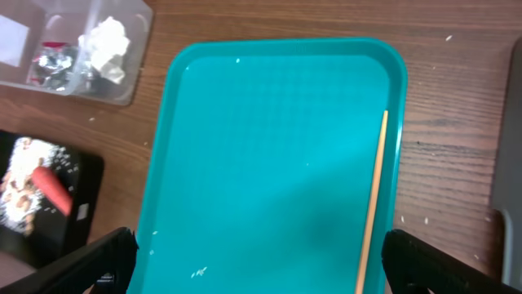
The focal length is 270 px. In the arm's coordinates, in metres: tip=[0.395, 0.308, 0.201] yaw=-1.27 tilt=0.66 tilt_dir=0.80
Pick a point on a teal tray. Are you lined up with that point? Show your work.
Teal tray: pixel (274, 104)
Spot straight below the gripper: (325, 203)
Error right in the picture ≈ -0.058 m
Error up in the picture ≈ 0.116 m
Picture right, in the arm's axes = (cos(yaw), sin(yaw)) = (cos(-1.27), sin(-1.27)) = (0.296, -0.955)
Picture up, in the arm's axes = (-sin(yaw), cos(yaw)) = (0.955, 0.296)
Move = error right · picture right + error up · picture up = -0.058 · (0.296, -0.955) + 0.116 · (0.955, 0.296) = (0.094, 0.090) m
New position = tip + move = (0.395, 0.308) + (0.094, 0.090) = (0.489, 0.398) m
Distance to move = √(0.094² + 0.090²) = 0.130 m
Lined up (within 0.02 m)? 0.130 ≥ 0.02, so no
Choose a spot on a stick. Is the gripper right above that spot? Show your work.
Stick: pixel (378, 168)
Spot straight below the gripper: (325, 203)
Error right in the picture ≈ 0.054 m
Error up in the picture ≈ 0.037 m
Picture right, in the arm's axes = (cos(yaw), sin(yaw)) = (cos(-1.27), sin(-1.27)) = (0.296, -0.955)
Picture up, in the arm's axes = (-sin(yaw), cos(yaw)) = (0.955, 0.296)
Move = error right · picture right + error up · picture up = 0.054 · (0.296, -0.955) + 0.037 · (0.955, 0.296) = (0.051, -0.041) m
New position = tip + move = (0.395, 0.308) + (0.051, -0.041) = (0.446, 0.267) m
Distance to move = √(0.051² + (-0.041)²) = 0.065 m
Lined up (within 0.02 m)? 0.065 ≥ 0.02, so no
